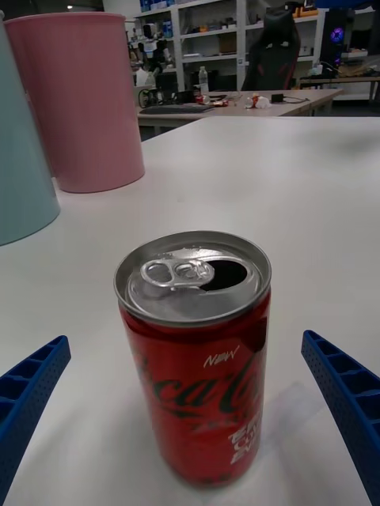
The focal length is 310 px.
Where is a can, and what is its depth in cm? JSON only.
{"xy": [195, 357], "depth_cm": 9.2}
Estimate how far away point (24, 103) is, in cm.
34.6
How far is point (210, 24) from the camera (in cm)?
635.3
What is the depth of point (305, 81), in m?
3.18
